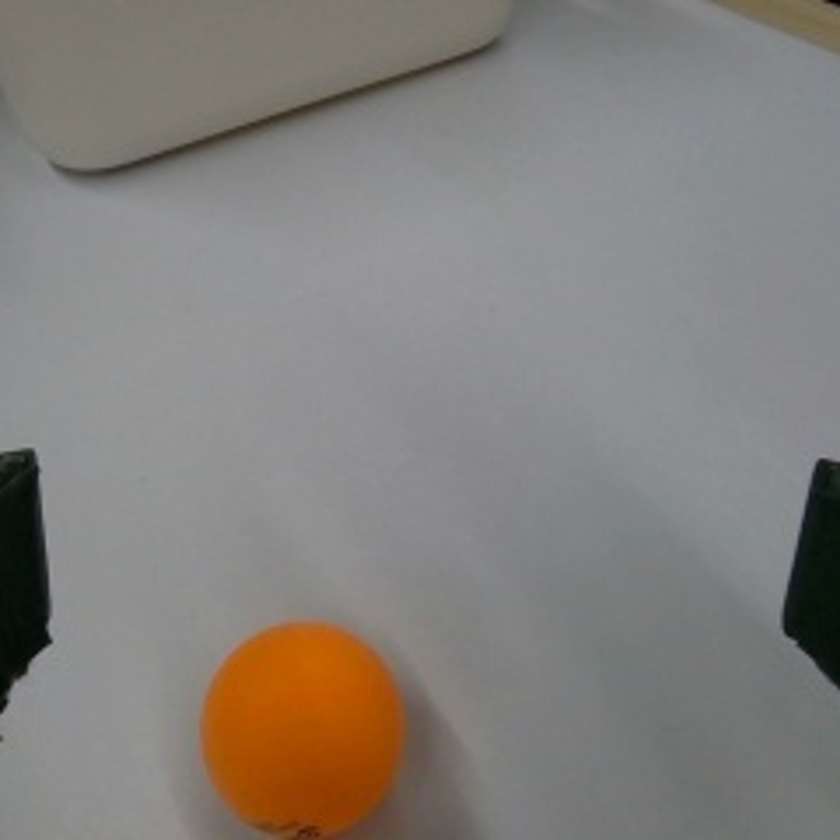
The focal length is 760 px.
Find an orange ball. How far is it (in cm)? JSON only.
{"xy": [306, 715], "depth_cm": 13.6}
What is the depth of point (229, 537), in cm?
20.3
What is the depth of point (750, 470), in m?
0.20
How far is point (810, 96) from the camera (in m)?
0.33
